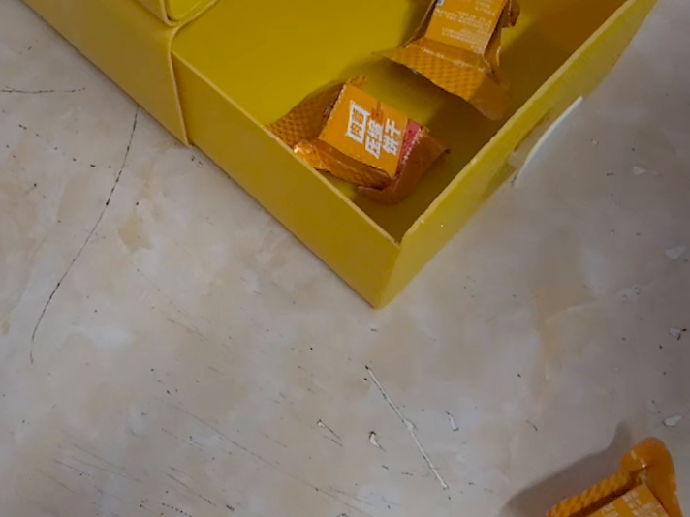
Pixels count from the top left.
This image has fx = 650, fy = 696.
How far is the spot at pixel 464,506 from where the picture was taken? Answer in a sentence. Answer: It's about 27.3 cm away.
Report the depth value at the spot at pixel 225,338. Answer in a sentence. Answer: The depth is 29.6 cm.
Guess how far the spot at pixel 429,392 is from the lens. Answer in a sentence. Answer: It's about 29.4 cm away.
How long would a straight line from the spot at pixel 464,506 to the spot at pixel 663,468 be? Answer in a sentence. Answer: That's roughly 7.3 cm.
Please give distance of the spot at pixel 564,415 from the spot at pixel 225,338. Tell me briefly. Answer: Straight line: 14.9 cm.
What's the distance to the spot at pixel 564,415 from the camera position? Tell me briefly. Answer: 29.6 cm from the camera.
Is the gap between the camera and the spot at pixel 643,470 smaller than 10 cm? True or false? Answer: False
